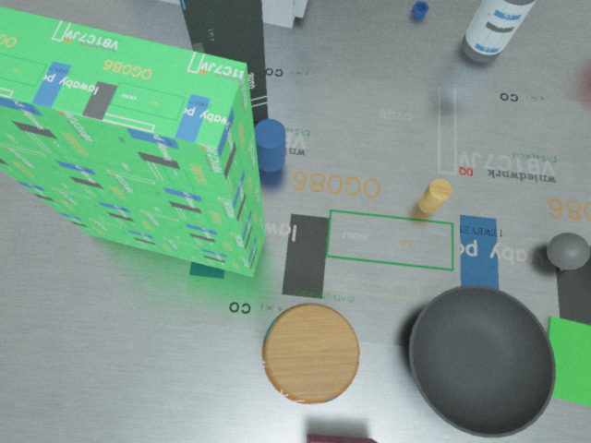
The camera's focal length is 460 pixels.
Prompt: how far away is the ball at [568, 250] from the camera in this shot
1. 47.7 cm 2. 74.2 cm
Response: 1.

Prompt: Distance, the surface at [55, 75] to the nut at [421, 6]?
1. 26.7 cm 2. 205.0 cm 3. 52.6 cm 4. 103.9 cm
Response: 3.

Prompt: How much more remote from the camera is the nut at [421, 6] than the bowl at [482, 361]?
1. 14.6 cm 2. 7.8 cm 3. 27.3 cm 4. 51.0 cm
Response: 1.

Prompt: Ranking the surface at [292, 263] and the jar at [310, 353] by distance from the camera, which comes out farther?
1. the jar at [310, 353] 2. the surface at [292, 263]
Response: 2.

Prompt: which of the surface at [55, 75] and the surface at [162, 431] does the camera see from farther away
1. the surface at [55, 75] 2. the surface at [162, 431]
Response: 2.

